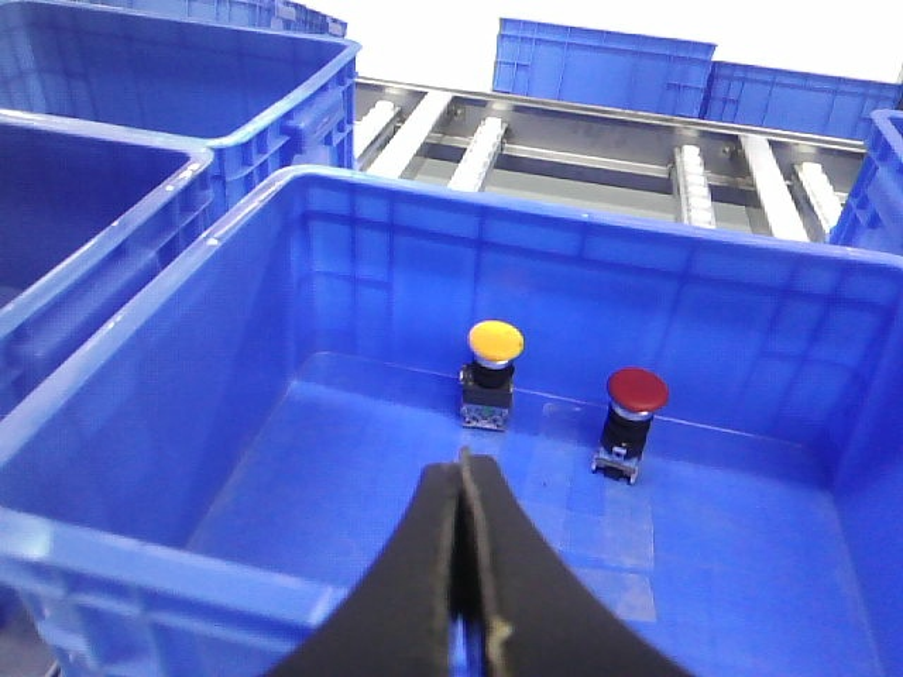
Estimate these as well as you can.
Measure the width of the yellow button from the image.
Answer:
The real width of the yellow button is roughly 3.6 centimeters.
